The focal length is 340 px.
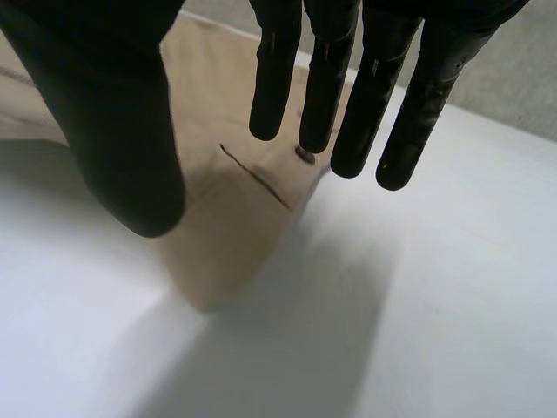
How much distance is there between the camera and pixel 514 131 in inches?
22.24

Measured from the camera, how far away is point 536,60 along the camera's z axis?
1.767ft

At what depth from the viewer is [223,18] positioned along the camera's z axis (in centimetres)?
74.2

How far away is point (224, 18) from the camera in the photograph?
74.1 centimetres

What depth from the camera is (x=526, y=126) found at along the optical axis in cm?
58.2

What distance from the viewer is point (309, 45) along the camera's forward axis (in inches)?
26.98

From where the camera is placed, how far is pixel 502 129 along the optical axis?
0.564 m

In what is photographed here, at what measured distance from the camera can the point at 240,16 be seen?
2.370 ft

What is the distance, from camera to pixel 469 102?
604 millimetres
